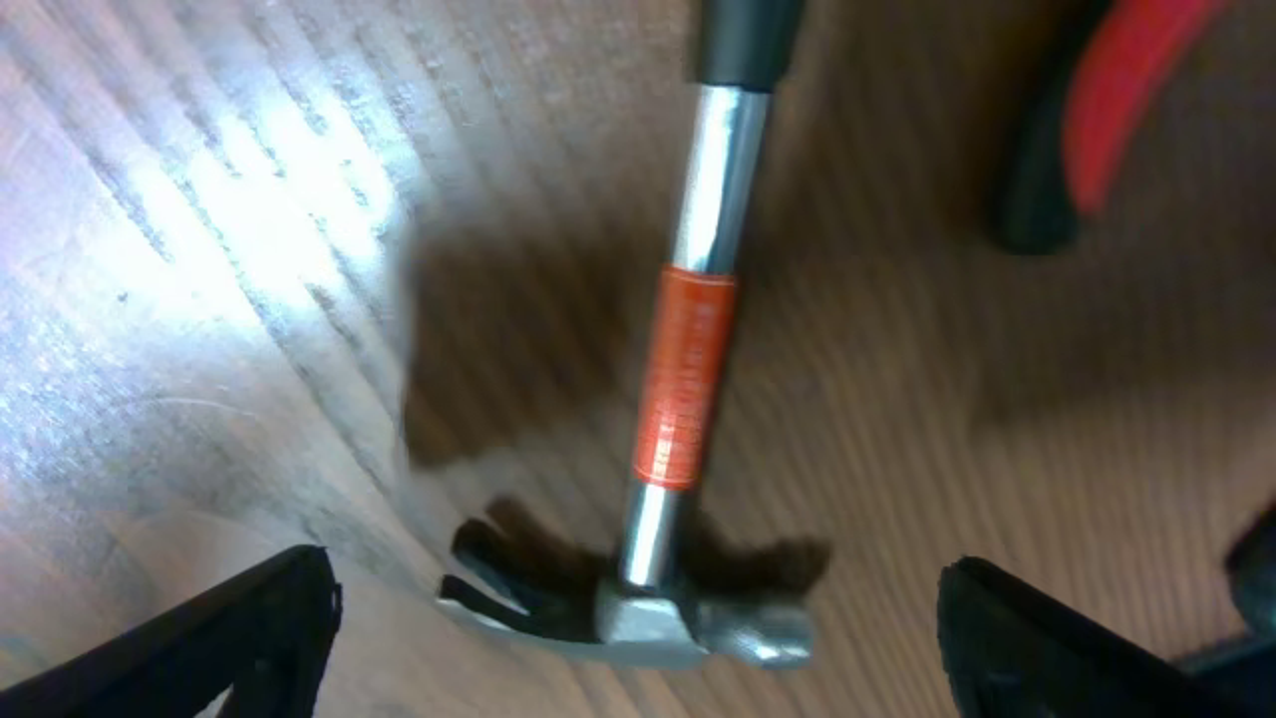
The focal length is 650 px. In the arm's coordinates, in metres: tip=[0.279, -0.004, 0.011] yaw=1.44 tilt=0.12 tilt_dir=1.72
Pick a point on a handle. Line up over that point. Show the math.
Handle: pixel (742, 38)
Going straight down, the gripper lands at: (627, 522)
Offset right in the image ≈ 0.015 m
Offset up in the image ≈ 0.074 m
Image right, in the arm's axes = (cos(yaw), sin(yaw)) = (cos(1.44), sin(1.44)) = (0.130, 0.991)
Image up, in the arm's axes = (-sin(yaw), cos(yaw)) = (-0.991, 0.130)
Move = offset right * image right + offset up * image up = 0.015 * (0.130, 0.991) + 0.074 * (-0.991, 0.130) = (-0.071, 0.024) m
Target = tip + move = (0.279, -0.004) + (-0.071, 0.024) = (0.208, 0.020) m
Distance to move = sqrt((-0.071)^2 + 0.024^2) = 0.075 m
Already lined up (within 0.02 m)? 0.075 >= 0.02, so no
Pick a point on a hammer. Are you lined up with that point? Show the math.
Hammer: pixel (635, 619)
Going straight down, the gripper lands at: (627, 522)
Offset right in the image ≈ 0.000 m
Offset up in the image ≈ -0.017 m
Image right, in the arm's axes = (cos(yaw), sin(yaw)) = (cos(1.44), sin(1.44)) = (0.130, 0.991)
Image up, in the arm's axes = (-sin(yaw), cos(yaw)) = (-0.991, 0.130)
Move = offset right * image right + offset up * image up = 0.000 * (0.130, 0.991) + (-0.017) * (-0.991, 0.130) = (0.017, -0.002) m
Target = tip + move = (0.279, -0.004) + (0.017, -0.002) = (0.296, -0.006) m
Distance to move = sqrt(0.017^2 + (-0.002)^2) = 0.017 m
Lined up (within 0.02 m)? 0.017 < 0.02, so yes
